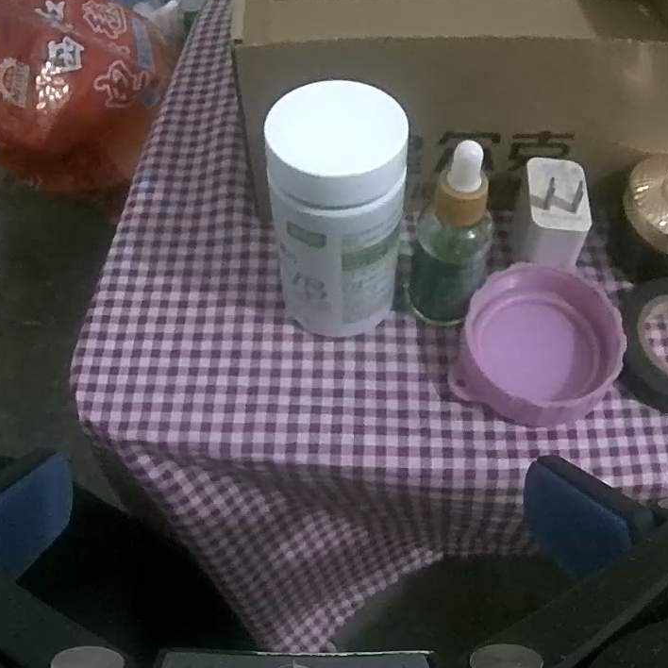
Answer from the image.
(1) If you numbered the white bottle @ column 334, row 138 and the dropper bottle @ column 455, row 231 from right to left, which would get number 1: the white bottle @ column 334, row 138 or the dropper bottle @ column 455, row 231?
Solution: The dropper bottle
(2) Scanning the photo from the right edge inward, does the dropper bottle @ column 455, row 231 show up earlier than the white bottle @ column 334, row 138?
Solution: Yes
